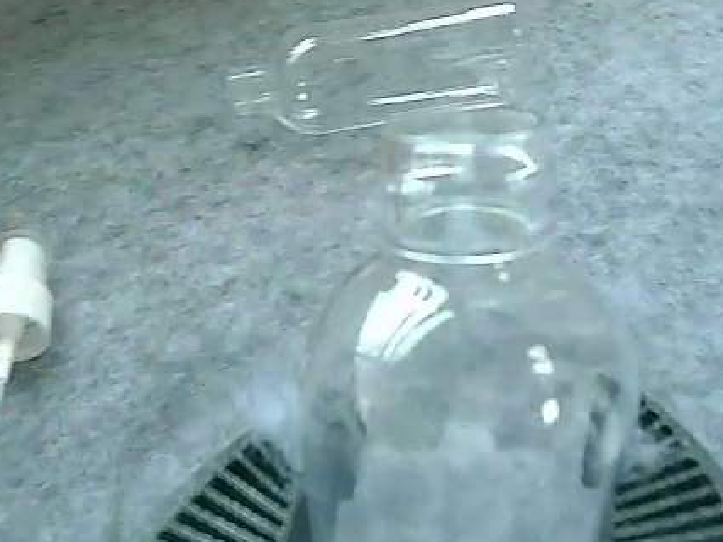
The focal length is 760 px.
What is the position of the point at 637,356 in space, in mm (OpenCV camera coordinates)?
(85, 26, 232)

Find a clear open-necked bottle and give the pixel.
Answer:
(454, 393)

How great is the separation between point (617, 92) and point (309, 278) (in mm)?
159

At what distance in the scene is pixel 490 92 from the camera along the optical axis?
1.070ft

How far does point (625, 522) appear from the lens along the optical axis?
9.7 centimetres

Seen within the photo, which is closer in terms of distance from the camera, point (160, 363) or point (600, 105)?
point (160, 363)

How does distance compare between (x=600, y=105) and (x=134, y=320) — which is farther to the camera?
(x=600, y=105)

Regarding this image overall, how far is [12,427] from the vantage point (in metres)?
0.232

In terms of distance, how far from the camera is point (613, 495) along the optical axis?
10.4 centimetres

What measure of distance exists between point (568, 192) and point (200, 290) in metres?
0.138

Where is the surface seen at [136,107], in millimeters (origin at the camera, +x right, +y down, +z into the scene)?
(-96, -70, 334)

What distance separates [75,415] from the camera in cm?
23.3

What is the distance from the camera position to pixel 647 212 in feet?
0.897

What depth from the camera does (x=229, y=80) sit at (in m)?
0.343

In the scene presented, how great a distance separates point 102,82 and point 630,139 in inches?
9.01

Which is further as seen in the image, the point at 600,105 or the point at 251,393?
the point at 600,105

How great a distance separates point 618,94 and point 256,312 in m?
0.181

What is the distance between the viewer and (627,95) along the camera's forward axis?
319 millimetres
